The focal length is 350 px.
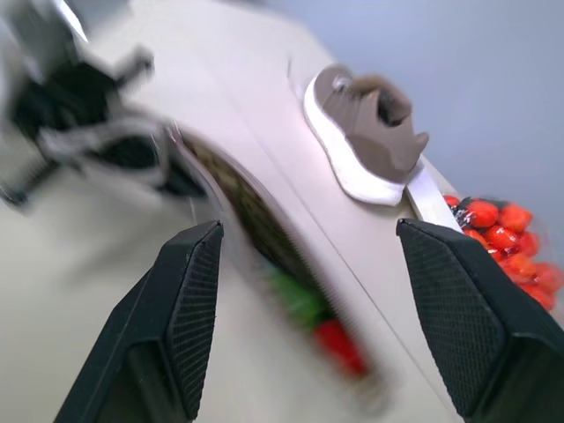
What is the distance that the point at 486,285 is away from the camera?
6.4 centimetres

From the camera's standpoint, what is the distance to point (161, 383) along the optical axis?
61 millimetres

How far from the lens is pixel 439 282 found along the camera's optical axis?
78 mm

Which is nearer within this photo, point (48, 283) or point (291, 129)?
point (48, 283)

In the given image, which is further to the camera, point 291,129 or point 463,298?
point 291,129

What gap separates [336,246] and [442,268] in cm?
30.1

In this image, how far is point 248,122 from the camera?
458mm

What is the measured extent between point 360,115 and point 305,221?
170 mm

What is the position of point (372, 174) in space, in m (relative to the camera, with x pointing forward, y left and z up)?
(0.434, -0.116, 0.047)

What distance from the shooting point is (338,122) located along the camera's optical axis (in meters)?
0.478

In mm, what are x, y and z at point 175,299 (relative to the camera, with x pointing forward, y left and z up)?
(64, 19, -16)

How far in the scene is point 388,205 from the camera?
1.581 ft

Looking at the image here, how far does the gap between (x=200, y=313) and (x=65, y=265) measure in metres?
0.180

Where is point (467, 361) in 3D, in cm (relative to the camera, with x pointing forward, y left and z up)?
(6.7, -3.6, -2.9)

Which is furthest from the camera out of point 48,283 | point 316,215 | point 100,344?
point 316,215

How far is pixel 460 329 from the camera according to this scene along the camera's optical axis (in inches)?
2.71

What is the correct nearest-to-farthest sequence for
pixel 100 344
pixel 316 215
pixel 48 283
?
1. pixel 100 344
2. pixel 48 283
3. pixel 316 215

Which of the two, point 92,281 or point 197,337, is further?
point 92,281

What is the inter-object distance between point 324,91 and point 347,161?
0.471ft

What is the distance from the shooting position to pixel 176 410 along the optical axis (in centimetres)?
6.5

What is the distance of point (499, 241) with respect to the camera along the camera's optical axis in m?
0.472

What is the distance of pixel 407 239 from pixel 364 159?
358 mm

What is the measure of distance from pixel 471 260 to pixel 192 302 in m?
0.057
